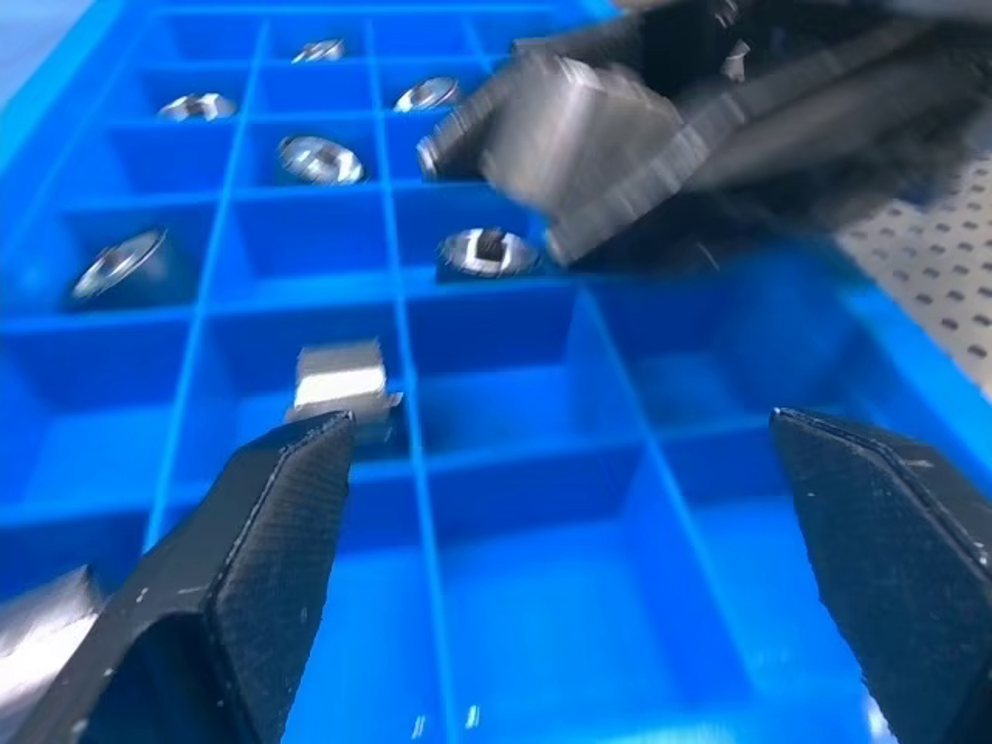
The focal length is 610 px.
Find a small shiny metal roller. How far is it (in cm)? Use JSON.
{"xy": [312, 158], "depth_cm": 21.6}
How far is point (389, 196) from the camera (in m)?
0.197
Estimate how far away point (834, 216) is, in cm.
12.3
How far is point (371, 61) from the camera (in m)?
0.260
